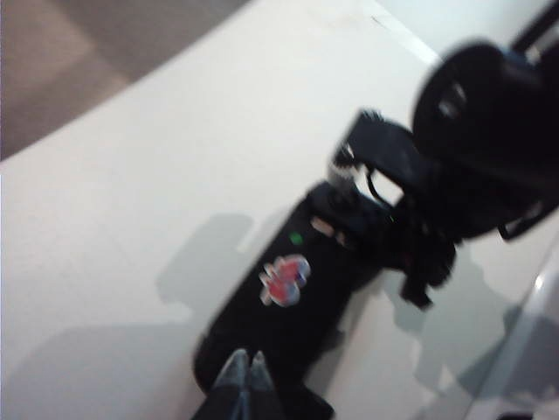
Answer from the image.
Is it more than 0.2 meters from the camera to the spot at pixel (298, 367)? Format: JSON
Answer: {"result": true}
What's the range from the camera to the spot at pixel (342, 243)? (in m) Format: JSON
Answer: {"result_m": 0.344}
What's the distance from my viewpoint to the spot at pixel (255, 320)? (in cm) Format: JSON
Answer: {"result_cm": 29.7}
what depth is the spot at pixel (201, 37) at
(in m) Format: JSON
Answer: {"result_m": 1.430}
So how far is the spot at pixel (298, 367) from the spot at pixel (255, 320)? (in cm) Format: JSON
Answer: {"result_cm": 4.6}
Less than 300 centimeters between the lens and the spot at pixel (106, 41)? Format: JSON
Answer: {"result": true}
